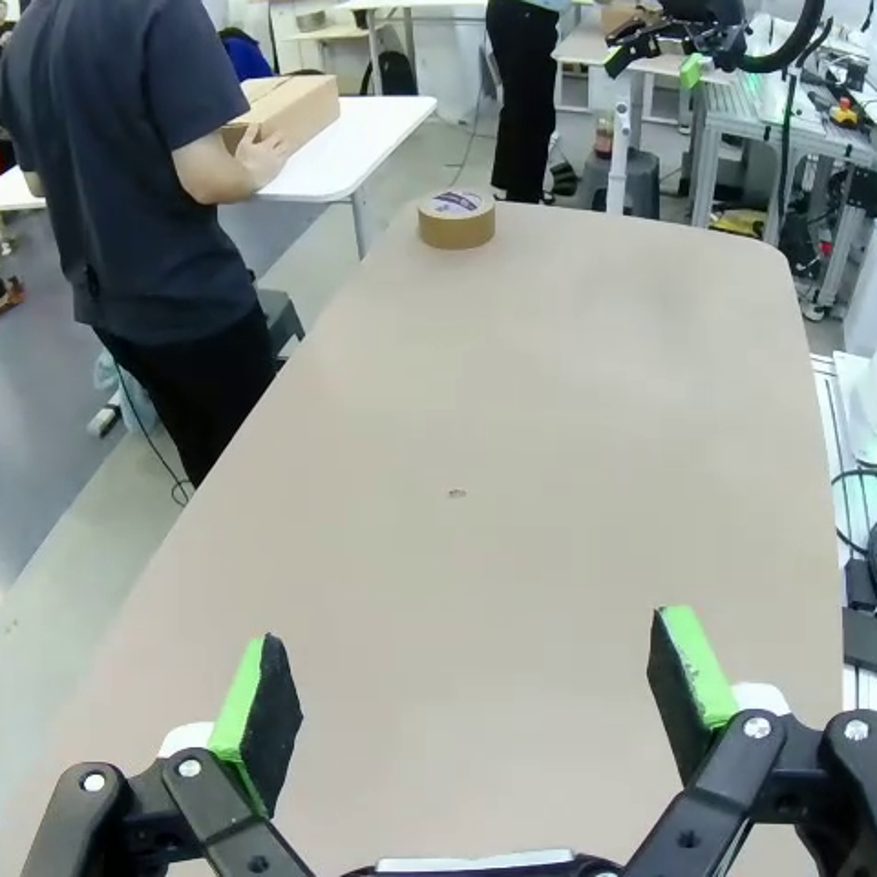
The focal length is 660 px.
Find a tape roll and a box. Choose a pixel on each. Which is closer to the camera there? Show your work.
Tape roll: at (457, 220), depth ~ 86.2 cm
Box: at (284, 110), depth ~ 119.8 cm
Compare the depths: 86.2 < 119.8
Closer: tape roll
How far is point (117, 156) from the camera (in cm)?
76.0
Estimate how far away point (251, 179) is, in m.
0.838
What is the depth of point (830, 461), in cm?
76.7
